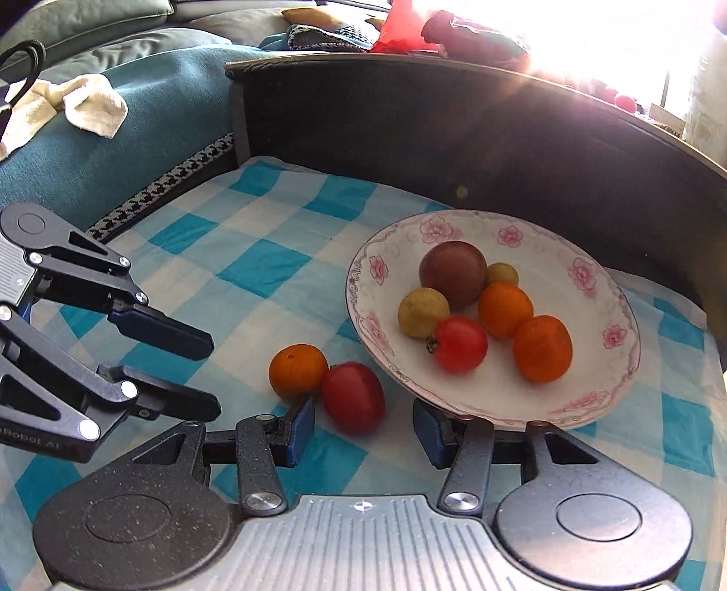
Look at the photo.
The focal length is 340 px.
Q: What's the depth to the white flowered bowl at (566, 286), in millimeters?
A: 207mm
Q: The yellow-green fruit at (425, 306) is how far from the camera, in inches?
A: 6.9in
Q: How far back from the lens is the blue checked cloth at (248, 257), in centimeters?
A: 25.5cm
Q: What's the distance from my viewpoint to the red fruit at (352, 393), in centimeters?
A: 14.7cm
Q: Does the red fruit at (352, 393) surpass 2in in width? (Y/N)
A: N
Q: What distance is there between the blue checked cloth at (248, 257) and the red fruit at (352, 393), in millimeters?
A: 161mm
